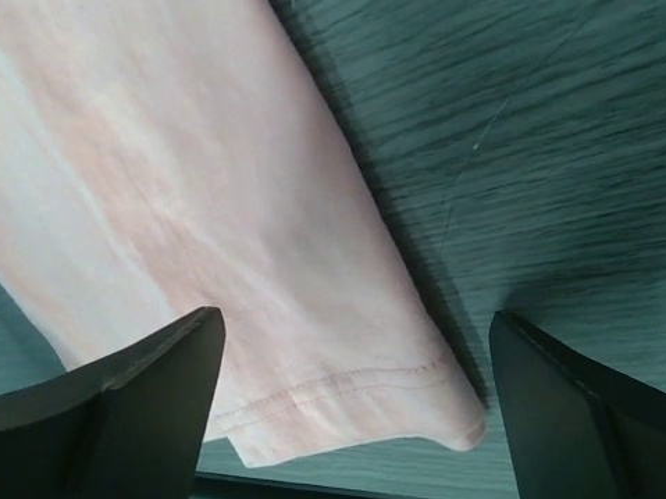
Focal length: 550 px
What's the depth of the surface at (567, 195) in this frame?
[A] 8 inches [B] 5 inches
[B]
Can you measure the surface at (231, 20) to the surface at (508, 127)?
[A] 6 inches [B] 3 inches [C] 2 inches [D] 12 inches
[B]
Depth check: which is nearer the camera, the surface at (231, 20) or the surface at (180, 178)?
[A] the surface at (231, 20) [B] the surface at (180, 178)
[A]
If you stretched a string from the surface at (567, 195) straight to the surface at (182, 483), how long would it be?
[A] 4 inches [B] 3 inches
[A]
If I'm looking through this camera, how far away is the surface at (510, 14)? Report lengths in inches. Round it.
4 inches
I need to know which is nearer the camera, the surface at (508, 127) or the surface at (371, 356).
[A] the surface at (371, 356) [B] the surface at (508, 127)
[B]
